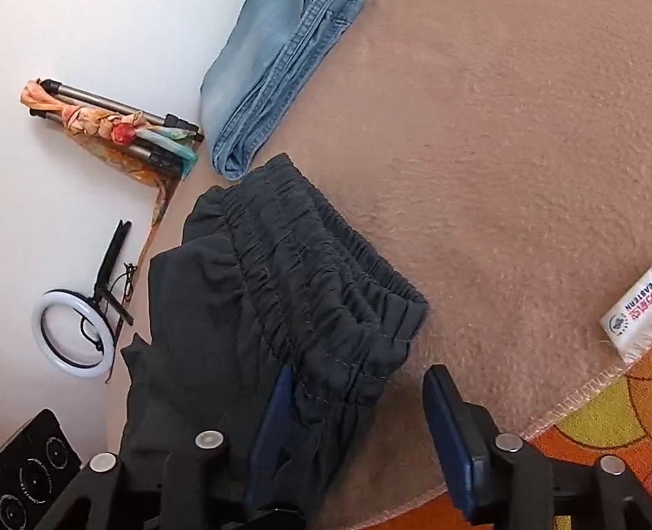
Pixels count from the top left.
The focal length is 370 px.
Judging by depth only, is the pants at (288,279) nearer to the viewer than point (98,111)? Reply YES or NO.
YES

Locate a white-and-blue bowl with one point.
Not in frame

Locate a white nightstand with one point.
Not in view

Point to the blanket, then give the depth in meters.
(556,129), 0.11 m

